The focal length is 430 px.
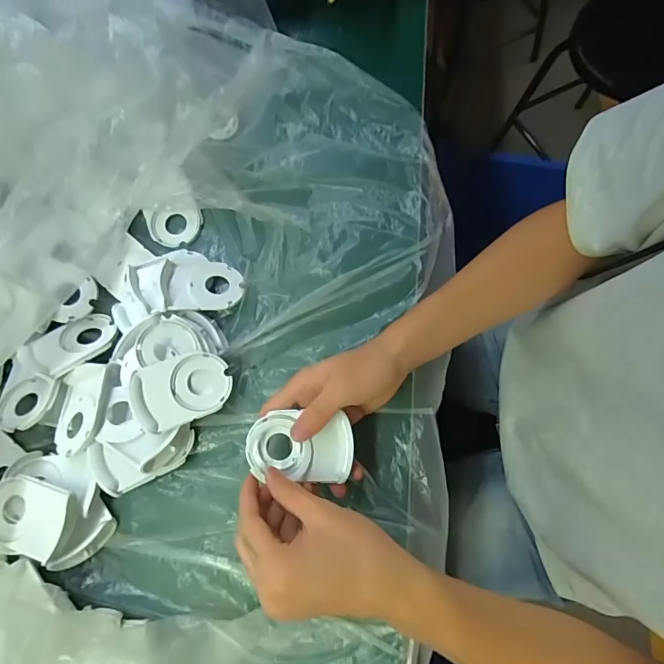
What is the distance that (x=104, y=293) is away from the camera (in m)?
0.450

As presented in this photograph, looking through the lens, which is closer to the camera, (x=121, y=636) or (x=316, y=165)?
(x=121, y=636)

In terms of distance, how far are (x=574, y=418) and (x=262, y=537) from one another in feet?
0.996

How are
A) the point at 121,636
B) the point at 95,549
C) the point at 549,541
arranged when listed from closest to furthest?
1. the point at 121,636
2. the point at 95,549
3. the point at 549,541

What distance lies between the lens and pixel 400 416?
0.392m

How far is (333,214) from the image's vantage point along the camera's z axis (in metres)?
0.449

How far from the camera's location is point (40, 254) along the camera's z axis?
429 millimetres

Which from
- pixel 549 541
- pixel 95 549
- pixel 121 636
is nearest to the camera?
pixel 121 636

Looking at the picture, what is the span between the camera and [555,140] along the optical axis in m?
1.489

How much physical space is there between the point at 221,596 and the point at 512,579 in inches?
13.83

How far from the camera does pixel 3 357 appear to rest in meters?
0.384

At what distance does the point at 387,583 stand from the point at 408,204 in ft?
1.115

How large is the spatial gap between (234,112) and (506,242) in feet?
1.055

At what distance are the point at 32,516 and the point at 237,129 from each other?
1.417ft

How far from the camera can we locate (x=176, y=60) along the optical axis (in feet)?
1.277

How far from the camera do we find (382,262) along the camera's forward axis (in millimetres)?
418

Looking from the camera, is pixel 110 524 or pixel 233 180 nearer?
pixel 110 524

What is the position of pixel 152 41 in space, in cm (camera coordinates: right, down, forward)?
(-15.6, -25.2, 37.3)

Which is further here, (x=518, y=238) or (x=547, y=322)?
(x=547, y=322)

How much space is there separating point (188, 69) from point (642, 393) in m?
0.474

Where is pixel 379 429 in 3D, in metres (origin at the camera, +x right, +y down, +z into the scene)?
(0.043, 0.089, 0.390)

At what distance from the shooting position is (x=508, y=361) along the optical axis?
0.520m

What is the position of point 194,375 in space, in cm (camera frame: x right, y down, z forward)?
(-12.3, 3.9, 38.5)
